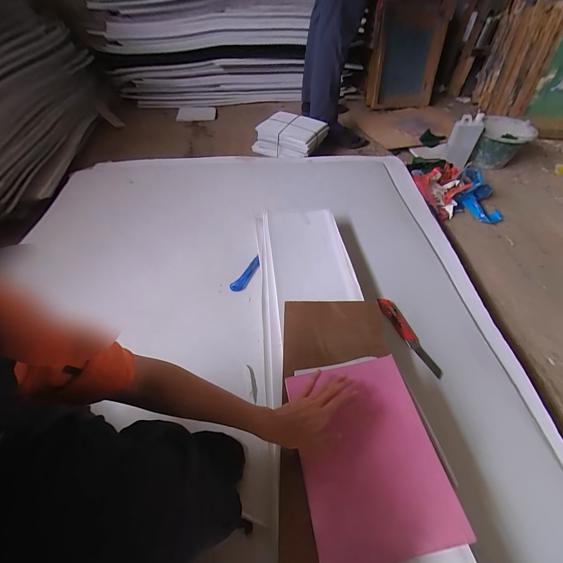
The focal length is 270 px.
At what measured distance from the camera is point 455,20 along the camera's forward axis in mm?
1635

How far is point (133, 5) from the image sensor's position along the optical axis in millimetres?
1465

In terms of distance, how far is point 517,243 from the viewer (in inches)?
37.31

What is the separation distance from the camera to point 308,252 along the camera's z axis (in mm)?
791

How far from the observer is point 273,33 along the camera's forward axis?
1.651 metres

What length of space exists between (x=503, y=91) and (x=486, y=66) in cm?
31.9

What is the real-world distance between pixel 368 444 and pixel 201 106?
203.4 centimetres

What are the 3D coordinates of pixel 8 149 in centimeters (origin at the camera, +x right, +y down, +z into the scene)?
(-124.4, -60.4, 121.3)

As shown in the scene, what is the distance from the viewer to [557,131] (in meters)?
1.395

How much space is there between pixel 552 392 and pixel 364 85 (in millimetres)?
1976

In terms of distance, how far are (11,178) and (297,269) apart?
4.791 feet

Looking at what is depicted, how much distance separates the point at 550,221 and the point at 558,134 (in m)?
0.806

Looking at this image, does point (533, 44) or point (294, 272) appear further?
point (533, 44)

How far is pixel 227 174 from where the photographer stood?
3.865ft

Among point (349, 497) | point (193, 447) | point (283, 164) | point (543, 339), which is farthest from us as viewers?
point (283, 164)

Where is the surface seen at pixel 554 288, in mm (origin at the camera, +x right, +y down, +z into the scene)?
(848, 23, 827)

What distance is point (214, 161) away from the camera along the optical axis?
117.2cm

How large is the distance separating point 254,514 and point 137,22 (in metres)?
2.281

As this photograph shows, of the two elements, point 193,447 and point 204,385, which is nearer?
point 204,385

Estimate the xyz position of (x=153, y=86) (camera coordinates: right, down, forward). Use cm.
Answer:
(-78.9, -120.4, 164.4)

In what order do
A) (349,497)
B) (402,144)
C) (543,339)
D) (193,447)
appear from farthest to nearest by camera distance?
(402,144), (543,339), (193,447), (349,497)

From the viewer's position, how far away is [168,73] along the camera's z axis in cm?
159.3

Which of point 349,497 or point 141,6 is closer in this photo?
point 349,497
